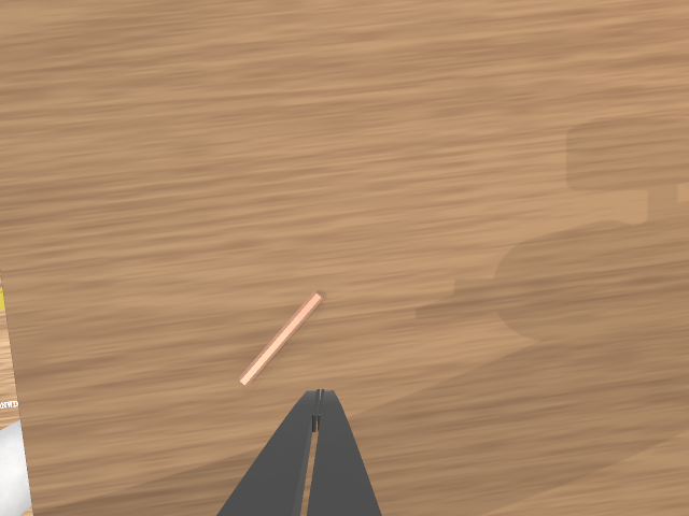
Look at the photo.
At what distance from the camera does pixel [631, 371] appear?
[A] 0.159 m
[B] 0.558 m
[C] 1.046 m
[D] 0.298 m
[D] 0.298 m
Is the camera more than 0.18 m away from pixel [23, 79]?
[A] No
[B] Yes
[B] Yes
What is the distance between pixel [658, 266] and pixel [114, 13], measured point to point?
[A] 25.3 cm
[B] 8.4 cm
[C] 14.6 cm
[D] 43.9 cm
[D] 43.9 cm
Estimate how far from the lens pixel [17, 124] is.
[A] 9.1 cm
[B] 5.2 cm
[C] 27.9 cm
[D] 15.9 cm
[C] 27.9 cm
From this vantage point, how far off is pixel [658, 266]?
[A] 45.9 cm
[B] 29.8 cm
[B] 29.8 cm
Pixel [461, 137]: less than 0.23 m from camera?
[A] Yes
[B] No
[B] No
